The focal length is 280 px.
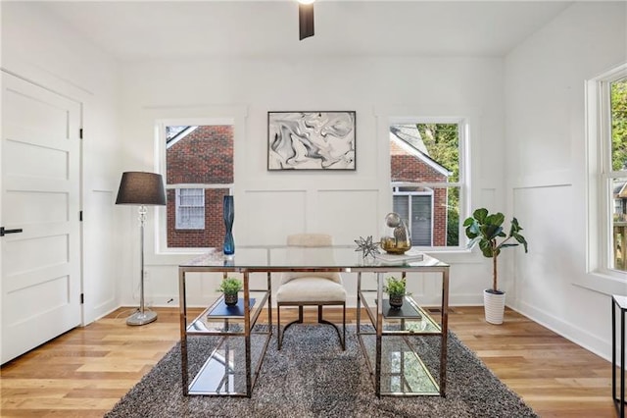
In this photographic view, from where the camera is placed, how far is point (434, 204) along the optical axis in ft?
10.9

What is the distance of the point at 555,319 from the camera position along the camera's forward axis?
8.43 ft

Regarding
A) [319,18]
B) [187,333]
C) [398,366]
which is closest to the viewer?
[187,333]

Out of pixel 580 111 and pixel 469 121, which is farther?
pixel 469 121

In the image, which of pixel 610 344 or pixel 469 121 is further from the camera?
pixel 469 121

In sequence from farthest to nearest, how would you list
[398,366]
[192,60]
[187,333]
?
1. [192,60]
2. [398,366]
3. [187,333]

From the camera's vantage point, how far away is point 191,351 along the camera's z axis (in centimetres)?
222

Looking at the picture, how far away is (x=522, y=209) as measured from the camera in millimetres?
2982

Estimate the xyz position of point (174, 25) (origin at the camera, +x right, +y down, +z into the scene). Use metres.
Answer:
(-1.26, -1.67, 2.59)

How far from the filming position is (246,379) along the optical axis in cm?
178

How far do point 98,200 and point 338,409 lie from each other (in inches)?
118

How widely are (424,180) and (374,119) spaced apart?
92 cm

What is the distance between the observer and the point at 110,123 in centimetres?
308

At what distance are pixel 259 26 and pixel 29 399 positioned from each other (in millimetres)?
3206

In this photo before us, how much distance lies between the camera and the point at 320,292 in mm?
2148

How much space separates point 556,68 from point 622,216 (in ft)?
4.56

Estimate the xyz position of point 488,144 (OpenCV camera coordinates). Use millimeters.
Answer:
(1982, -727, 3223)

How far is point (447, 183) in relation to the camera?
3301 mm

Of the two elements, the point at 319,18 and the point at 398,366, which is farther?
the point at 319,18

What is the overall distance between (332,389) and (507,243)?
2340 millimetres

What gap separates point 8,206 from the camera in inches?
82.7

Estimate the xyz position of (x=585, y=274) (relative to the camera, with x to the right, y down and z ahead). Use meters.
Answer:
(2.20, 0.53, 2.30)

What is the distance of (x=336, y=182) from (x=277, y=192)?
0.67 m
